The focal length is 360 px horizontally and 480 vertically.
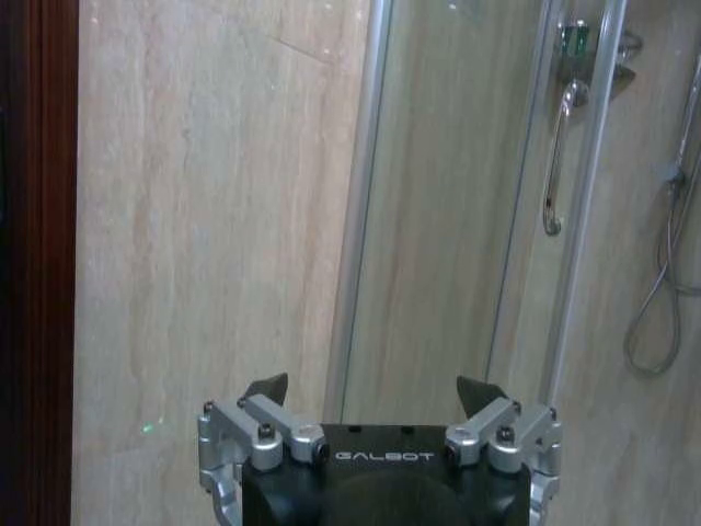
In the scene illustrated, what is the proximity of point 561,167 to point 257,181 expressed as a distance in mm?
526

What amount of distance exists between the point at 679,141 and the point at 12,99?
1.561 m

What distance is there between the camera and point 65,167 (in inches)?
20.62

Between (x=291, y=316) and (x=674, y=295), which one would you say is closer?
(x=291, y=316)

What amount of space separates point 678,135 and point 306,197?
113.7 cm

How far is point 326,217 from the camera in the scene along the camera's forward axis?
0.809 m

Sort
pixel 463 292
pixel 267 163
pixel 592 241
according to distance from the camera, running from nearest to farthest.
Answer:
pixel 463 292 → pixel 267 163 → pixel 592 241

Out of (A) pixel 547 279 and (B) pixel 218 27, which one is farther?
(B) pixel 218 27

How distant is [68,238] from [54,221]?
0.024 m

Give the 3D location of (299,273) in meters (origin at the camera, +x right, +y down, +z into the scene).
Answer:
(-0.127, 0.012, 0.791)

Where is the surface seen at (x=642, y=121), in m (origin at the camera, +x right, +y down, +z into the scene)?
(0.925, -0.352, 1.150)

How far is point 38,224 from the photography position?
1.709 ft

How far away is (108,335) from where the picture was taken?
603 mm

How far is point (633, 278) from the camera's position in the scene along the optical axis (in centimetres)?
113.8

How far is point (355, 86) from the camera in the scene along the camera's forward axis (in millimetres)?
796

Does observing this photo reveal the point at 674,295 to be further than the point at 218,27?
Yes

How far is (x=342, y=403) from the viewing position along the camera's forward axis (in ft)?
2.792

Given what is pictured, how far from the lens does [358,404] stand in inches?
31.99

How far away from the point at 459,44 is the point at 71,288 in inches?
28.10

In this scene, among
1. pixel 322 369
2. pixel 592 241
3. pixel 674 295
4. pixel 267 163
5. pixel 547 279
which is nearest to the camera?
pixel 547 279

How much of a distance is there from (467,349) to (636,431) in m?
0.906

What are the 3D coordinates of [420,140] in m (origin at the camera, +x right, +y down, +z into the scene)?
(0.125, -0.186, 0.705)

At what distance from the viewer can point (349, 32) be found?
0.768m
